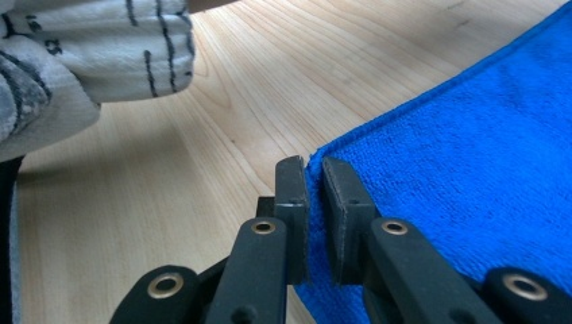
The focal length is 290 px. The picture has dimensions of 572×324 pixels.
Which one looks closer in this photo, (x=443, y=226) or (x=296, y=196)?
(x=296, y=196)

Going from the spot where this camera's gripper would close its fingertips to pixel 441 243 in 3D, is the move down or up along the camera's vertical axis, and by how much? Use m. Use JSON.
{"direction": "down", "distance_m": 0.021}

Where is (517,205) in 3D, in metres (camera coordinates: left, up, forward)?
(-0.084, -0.016, 0.105)

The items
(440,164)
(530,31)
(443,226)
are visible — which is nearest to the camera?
(443,226)

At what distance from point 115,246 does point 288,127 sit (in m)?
0.107

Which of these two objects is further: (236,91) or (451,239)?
(236,91)

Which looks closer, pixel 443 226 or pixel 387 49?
pixel 443 226

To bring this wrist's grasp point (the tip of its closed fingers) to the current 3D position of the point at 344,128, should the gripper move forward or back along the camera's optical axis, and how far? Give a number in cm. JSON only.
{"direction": "forward", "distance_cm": 5.2}

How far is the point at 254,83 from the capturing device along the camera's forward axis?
7.78 inches

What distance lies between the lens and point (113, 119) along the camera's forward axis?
0.195 metres

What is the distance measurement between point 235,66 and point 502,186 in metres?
0.174

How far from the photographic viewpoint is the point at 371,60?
19.7cm

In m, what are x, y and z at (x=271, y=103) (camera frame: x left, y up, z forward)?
(0.008, 0.037, 0.184)

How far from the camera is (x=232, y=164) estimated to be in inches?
6.30

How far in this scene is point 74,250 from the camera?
5.58 inches

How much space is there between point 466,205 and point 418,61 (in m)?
0.117

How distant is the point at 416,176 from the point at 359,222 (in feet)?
0.206

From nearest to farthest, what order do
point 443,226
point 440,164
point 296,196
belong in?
point 296,196, point 443,226, point 440,164

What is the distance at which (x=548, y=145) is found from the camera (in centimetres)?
13.0

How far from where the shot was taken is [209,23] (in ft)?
0.828

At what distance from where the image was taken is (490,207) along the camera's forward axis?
0.106 m

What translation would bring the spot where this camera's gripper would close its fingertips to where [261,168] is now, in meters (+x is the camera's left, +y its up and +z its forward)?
(0.022, 0.003, 0.044)

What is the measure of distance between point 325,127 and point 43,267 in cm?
15.7

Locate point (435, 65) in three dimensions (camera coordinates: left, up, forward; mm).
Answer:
(-96, 62, 187)

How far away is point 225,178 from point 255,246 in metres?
0.096

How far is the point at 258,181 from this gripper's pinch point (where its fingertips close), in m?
0.045

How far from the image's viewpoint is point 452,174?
12.4 cm
